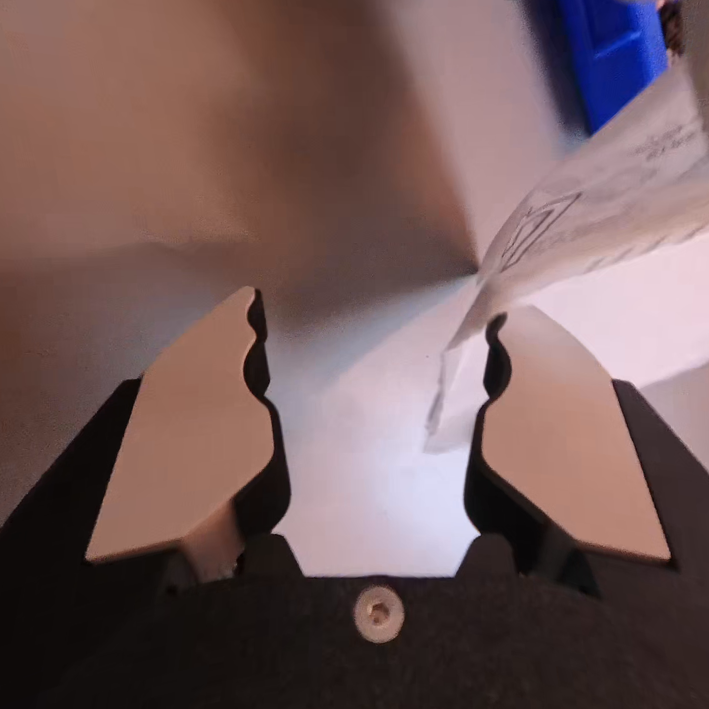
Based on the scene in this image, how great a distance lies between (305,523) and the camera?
197 mm

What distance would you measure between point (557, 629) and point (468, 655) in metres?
0.011

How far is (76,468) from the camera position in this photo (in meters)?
0.076

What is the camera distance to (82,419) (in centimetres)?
15.9

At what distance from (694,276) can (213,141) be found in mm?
160

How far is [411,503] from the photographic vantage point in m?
0.216

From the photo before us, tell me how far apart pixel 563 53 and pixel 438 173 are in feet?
0.359

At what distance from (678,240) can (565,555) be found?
0.187 ft

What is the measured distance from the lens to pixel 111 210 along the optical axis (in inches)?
5.98

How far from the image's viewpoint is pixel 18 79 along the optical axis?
13.7 centimetres

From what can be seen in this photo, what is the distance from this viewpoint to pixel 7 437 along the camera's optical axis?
15.2cm

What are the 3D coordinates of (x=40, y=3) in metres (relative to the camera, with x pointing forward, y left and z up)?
(0.135, 0.102, 0.115)

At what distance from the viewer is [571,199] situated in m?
0.107

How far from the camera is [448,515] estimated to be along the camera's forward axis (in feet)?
0.742

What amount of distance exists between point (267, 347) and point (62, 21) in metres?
0.131

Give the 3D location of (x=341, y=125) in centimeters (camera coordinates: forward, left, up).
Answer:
(17.6, 0.5, 10.0)

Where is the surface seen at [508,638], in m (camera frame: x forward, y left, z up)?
(0.050, -0.018, -0.031)
